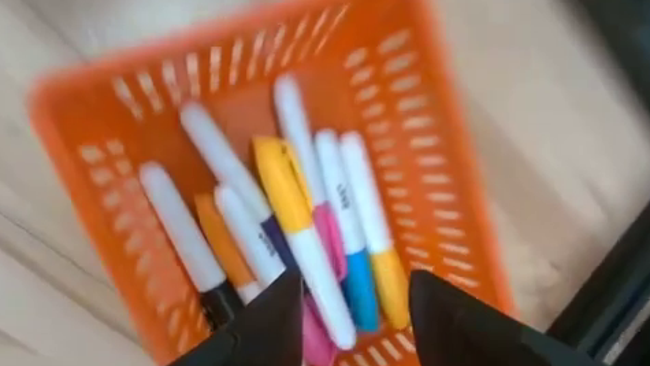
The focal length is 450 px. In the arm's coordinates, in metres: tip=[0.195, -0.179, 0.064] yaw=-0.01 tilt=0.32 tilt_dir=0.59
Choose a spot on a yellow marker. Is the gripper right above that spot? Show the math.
Yellow marker: pixel (216, 232)
Going straight down, the gripper lands at: (296, 227)
Offset right in the picture ≈ -0.029 m
Offset up in the picture ≈ -0.002 m
Picture right, in the arm's axes = (cos(yaw), sin(yaw)) = (cos(-0.01), sin(-0.01)) = (1.000, -0.010)
Picture up, in the arm's axes = (-sin(yaw), cos(yaw)) = (0.010, 1.000)
Move = offset right × picture right + offset up × picture up = -0.029 × (1.000, -0.010) + (-0.002) × (0.010, 1.000) = (-0.029, -0.002) m
Goal = tip + move = (0.195, -0.179) + (-0.029, -0.002) = (0.166, -0.181) m
Distance to move = √((-0.029)² + (-0.002)²) = 0.029 m
Lined up (within 0.02 m)? 0.029 ≥ 0.02, so no
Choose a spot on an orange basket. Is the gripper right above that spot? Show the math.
Orange basket: pixel (346, 34)
Going straight down, the gripper lands at: (296, 227)
Offset right in the picture ≈ 0.017 m
Offset up in the picture ≈ 0.069 m
Picture right, in the arm's axes = (cos(yaw), sin(yaw)) = (cos(-0.01), sin(-0.01)) = (1.000, -0.010)
Picture up, in the arm's axes = (-sin(yaw), cos(yaw)) = (0.010, 1.000)
Move = offset right × picture right + offset up × picture up = 0.017 × (1.000, -0.010) + 0.069 × (0.010, 1.000) = (0.018, 0.069) m
Goal = tip + move = (0.195, -0.179) + (0.018, 0.069) = (0.213, -0.110) m
Distance to move = √(0.018² + 0.069²) = 0.071 m
Lined up (within 0.02 m)? 0.071 ≥ 0.02, so no
